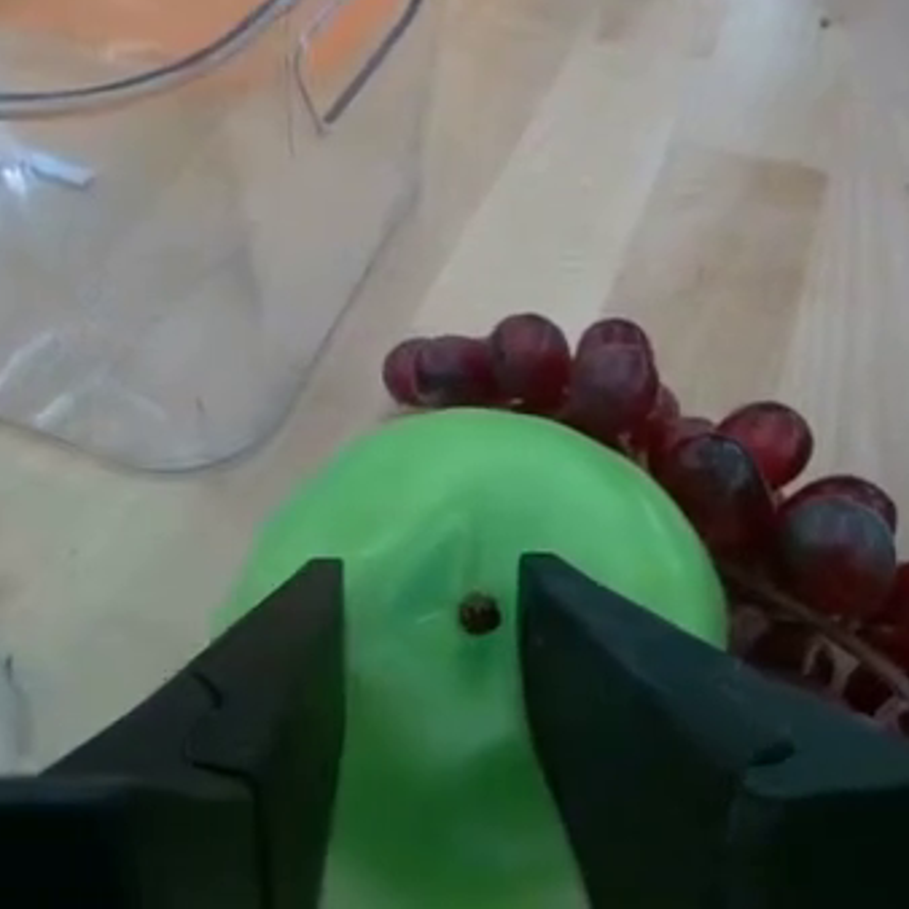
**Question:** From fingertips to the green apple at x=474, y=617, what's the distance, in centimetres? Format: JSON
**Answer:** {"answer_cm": 0.7}

